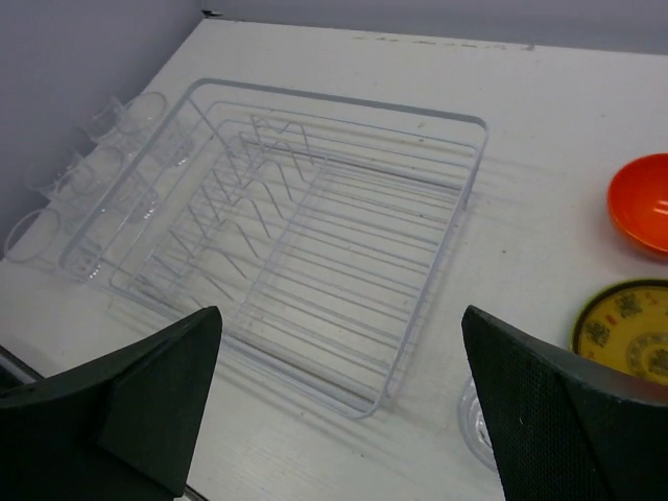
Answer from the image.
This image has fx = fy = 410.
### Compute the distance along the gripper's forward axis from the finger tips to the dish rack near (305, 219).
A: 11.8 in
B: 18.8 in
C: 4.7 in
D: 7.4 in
A: 11.8 in

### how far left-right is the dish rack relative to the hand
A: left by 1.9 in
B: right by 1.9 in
A: left by 1.9 in

